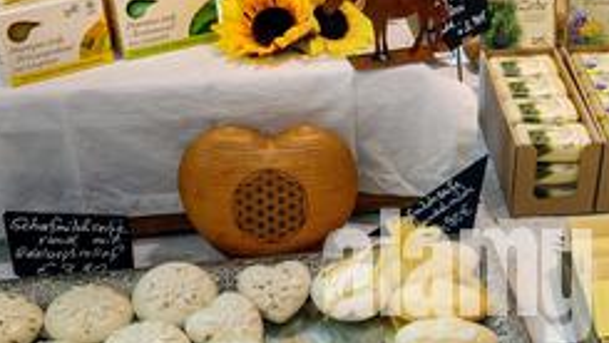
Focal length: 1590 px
Q: Let me check the distance from the wooden heart-shaped box located at column 267, row 190 to pixel column 344, row 1.
A: 0.6 ft.
Q: Estimate depth: the wooden heart-shaped box located at column 267, row 190.
A: 4.3 ft.
Q: depth from camera for pixel column 515, row 175
A: 4.6 ft.
Q: Quick check: how far is pixel column 483, row 306 from pixel column 515, row 175?
A: 0.6 ft.
